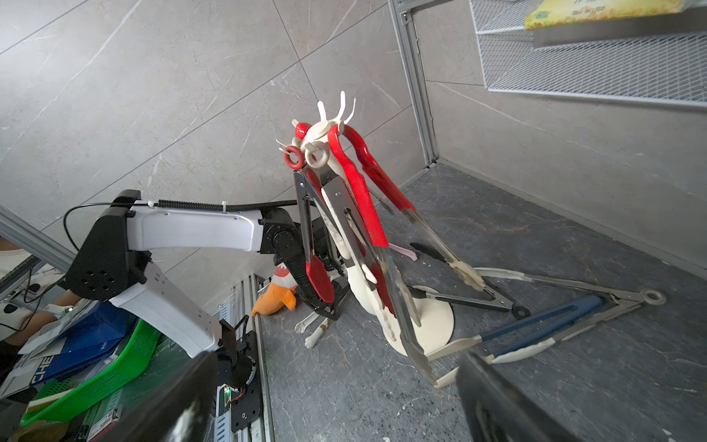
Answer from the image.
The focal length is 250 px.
What is the depth value of point (570, 340), in cm?
37.3 centimeters
What is the depth value of point (287, 44), in cm?
58.7 centimeters
What is the depth value of point (134, 69), in cm?
51.2 centimeters
What is the depth value of point (425, 25), in cm?
60.3 centimeters
What is the depth value of point (272, 36), in cm?
57.0 centimeters
What is the depth value of point (317, 330), in cm?
56.9 centimeters
Measure point (213, 277) to point (425, 25), straight line. Report lengths in cm.
88.8 centimeters
How far is point (570, 340) located from point (134, 69), in cm?
91.4 centimeters
